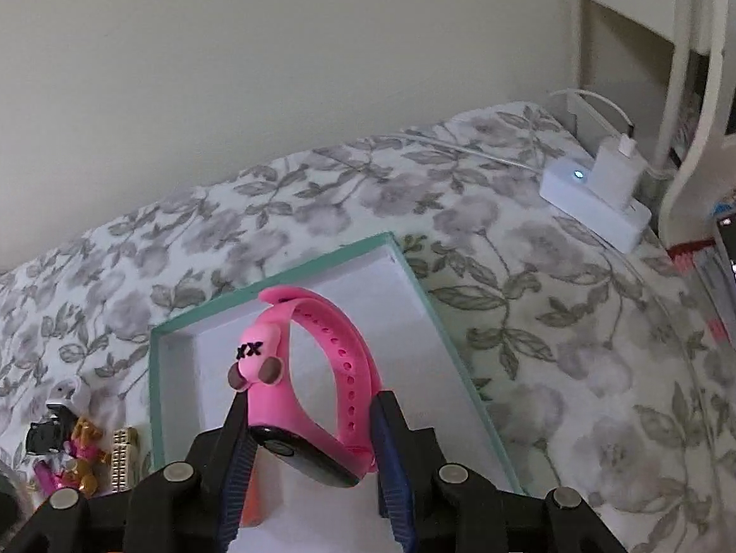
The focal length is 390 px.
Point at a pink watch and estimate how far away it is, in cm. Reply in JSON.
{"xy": [280, 426], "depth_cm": 9.8}
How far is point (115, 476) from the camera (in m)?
0.28
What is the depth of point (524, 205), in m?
0.34
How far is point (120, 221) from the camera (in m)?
0.53
